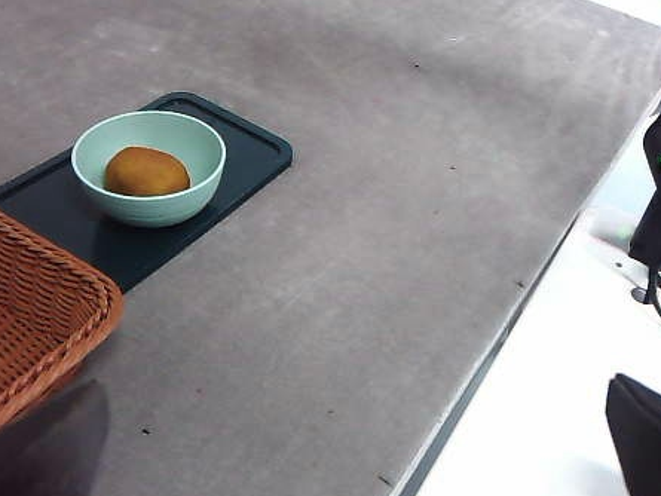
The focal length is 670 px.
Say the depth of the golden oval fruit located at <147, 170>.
roughly 55.9 cm
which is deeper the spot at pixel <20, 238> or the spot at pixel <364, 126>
the spot at pixel <364, 126>
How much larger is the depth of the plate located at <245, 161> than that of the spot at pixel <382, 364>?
roughly 15.4 cm
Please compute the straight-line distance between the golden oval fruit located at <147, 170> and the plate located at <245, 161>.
roughly 11.7 cm
